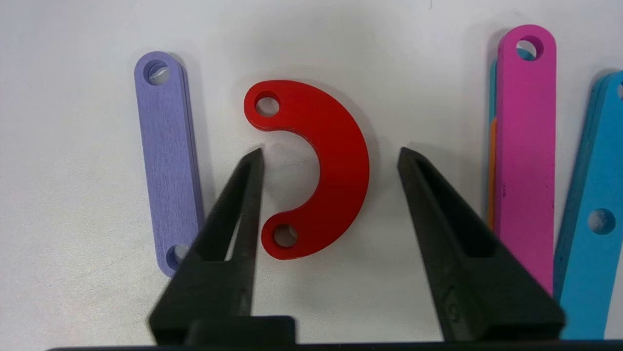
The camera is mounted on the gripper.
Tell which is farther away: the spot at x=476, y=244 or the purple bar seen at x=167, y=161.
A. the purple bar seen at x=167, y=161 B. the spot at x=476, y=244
A
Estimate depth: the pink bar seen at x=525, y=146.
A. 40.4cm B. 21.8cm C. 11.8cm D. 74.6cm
C
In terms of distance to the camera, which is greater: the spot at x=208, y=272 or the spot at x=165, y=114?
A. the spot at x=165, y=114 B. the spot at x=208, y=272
A
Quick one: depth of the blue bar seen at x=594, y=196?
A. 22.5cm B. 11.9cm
B
